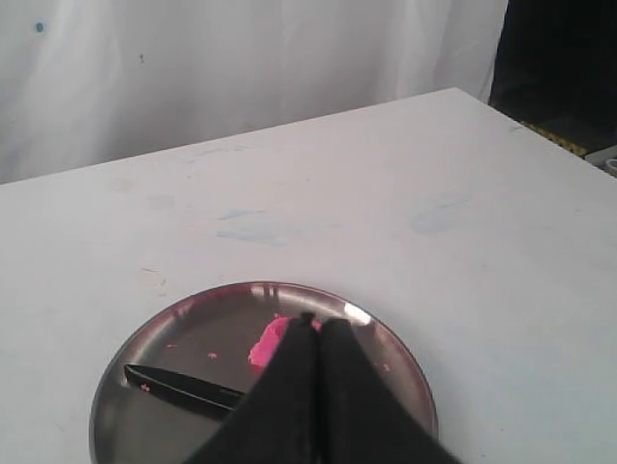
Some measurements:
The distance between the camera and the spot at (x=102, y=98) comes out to 30.9 inches.
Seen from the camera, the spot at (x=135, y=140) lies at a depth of 33.0 inches.
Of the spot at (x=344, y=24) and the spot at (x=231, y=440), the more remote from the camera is the spot at (x=344, y=24).
